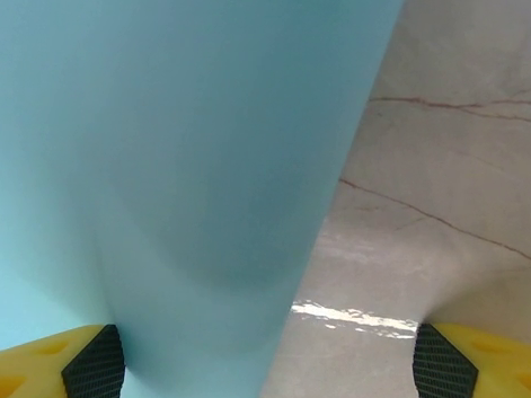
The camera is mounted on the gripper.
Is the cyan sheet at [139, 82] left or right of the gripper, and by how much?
Probably 2.0 cm to the left.

